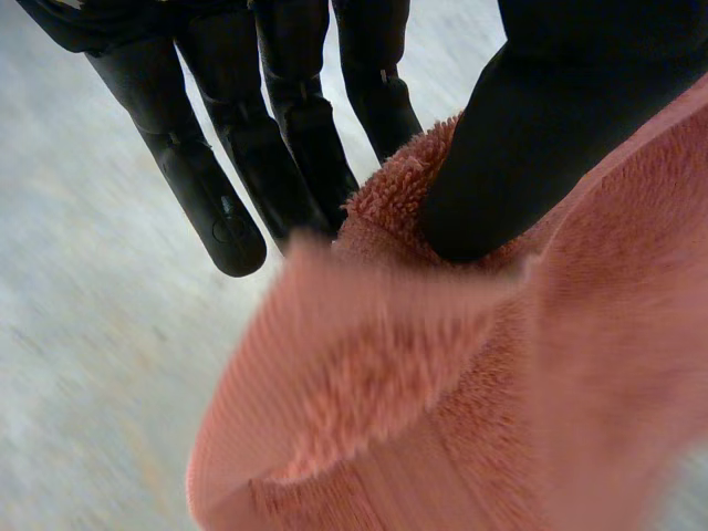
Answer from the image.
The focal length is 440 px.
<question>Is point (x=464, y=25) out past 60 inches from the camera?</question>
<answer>No.</answer>
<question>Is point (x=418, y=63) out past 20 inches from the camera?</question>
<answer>Yes.</answer>
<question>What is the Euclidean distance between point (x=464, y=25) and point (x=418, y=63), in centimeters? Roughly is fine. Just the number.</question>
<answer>14</answer>
